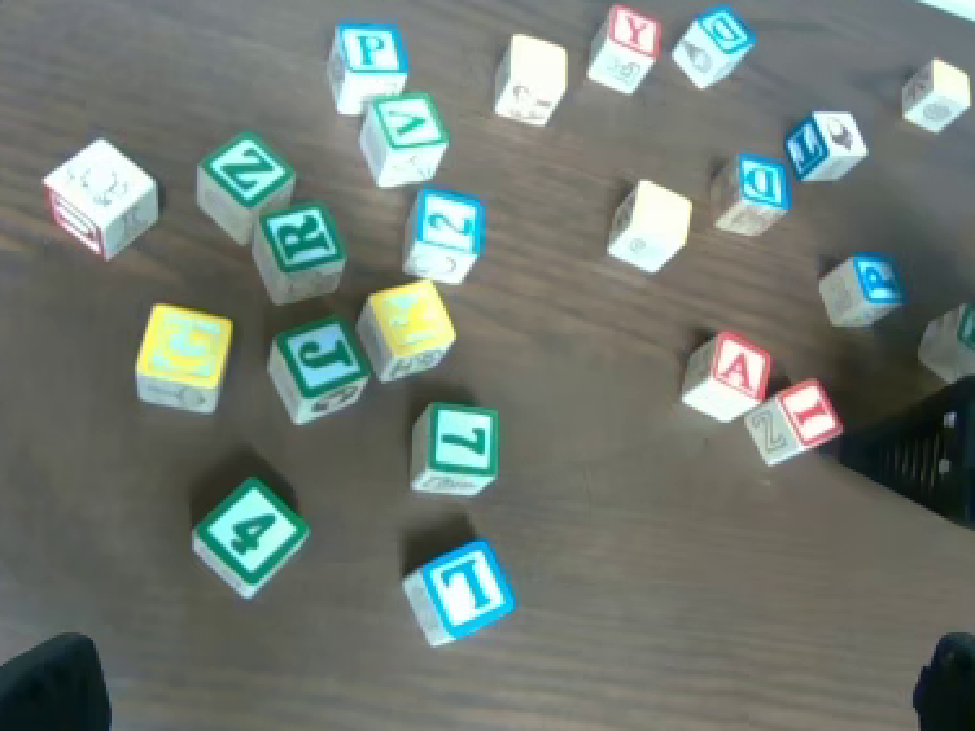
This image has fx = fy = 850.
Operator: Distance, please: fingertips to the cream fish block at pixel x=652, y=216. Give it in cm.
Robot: Estimated at 35.7 cm.
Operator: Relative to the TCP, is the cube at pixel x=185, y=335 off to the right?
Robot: nope
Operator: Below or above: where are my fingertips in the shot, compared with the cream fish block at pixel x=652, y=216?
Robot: The fingertips appear below the cream fish block at pixel x=652, y=216 in the shot.
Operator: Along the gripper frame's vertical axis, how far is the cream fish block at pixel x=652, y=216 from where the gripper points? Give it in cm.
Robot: Move the gripper 3.7 cm down.
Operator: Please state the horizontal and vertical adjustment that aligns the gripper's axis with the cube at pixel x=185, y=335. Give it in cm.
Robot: It's 12.3 cm left and 5.2 cm down in the gripper's frame.
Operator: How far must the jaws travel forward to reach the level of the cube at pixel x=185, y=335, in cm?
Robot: Roughly 22.7 cm.
